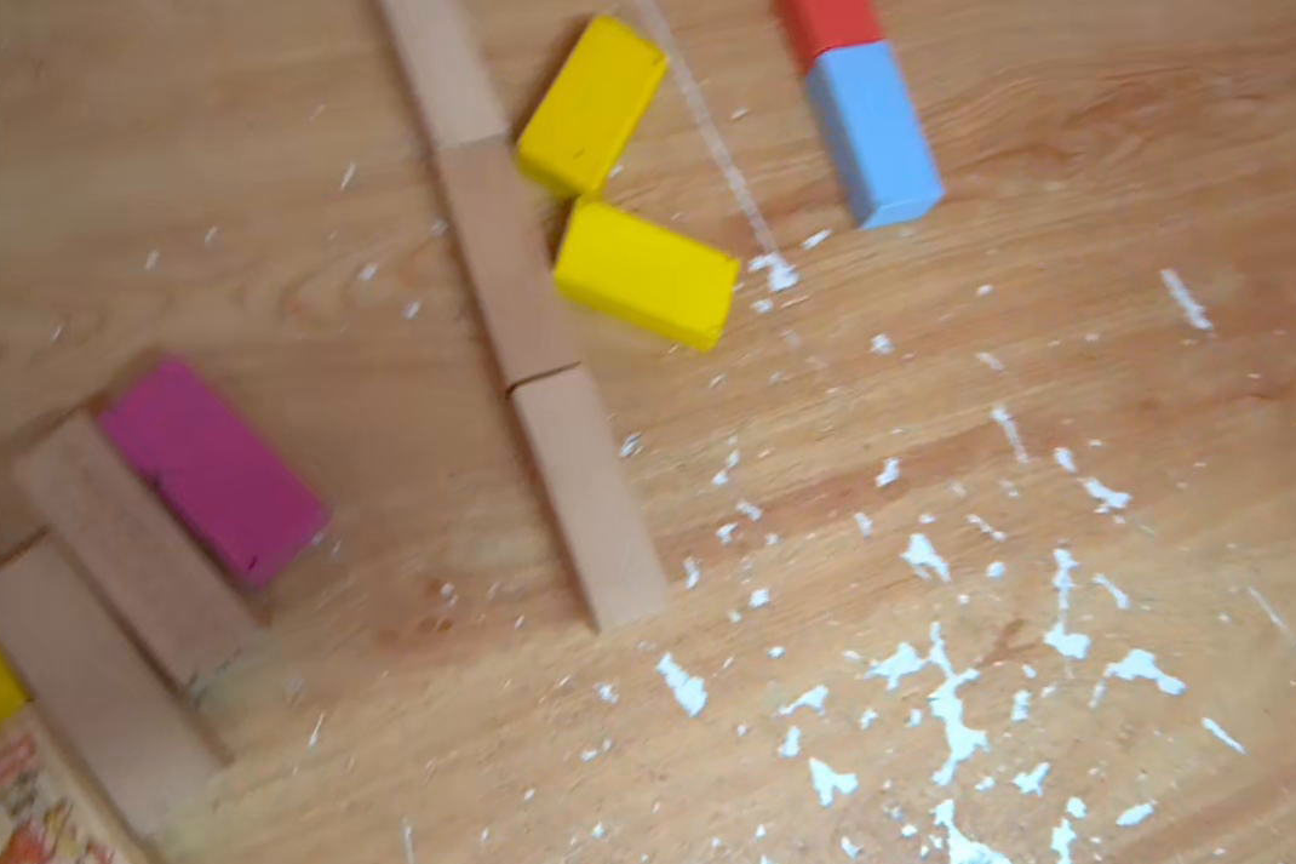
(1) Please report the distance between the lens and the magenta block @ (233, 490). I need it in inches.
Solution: Somewhere near 9.0 in.
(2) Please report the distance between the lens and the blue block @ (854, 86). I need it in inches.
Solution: Somewhere near 11.7 in.
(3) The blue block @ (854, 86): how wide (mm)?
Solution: Around 33 mm, I'd say.
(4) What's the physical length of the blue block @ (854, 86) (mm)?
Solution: 65 mm or so.
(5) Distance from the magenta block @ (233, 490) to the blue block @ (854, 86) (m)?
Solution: It comes to 0.248 m.
